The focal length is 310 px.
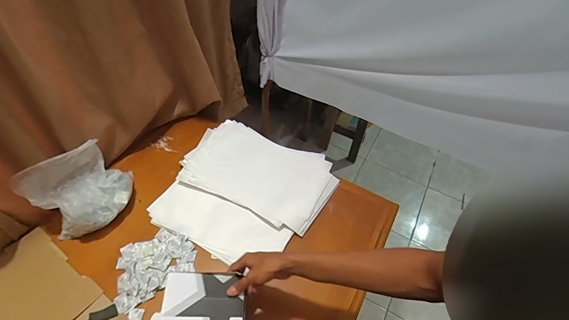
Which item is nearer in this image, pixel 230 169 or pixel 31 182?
pixel 31 182

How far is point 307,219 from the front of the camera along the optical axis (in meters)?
0.820

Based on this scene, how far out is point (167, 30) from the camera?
798 millimetres

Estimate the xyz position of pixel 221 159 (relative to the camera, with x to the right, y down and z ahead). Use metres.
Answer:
(-0.193, -0.002, 0.946)

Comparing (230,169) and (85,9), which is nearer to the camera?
(85,9)

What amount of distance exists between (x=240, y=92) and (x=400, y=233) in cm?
115.8

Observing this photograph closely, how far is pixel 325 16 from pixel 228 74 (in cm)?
38.9

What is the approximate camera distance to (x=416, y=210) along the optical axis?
5.977 feet

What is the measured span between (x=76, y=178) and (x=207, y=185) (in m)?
0.317

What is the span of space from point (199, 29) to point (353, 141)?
4.226 feet

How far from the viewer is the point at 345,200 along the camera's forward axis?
2.927 feet

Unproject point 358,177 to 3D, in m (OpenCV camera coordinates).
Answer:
(0.453, 0.106, 1.904)

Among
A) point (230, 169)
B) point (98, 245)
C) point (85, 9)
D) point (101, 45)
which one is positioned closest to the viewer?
point (85, 9)

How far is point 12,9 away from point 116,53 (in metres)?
0.220

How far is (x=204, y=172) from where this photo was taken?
90.5 cm

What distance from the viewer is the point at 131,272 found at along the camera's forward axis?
718 millimetres

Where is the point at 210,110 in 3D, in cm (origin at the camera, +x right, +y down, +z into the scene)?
(-25.1, -16.8, 105.6)

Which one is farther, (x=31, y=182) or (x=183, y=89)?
(x=183, y=89)

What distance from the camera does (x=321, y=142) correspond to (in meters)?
2.088

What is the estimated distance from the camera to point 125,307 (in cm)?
68.1

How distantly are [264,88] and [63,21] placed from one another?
0.796 meters

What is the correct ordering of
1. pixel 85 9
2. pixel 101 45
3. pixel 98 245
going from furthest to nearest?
pixel 98 245 → pixel 101 45 → pixel 85 9

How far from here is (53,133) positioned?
714mm
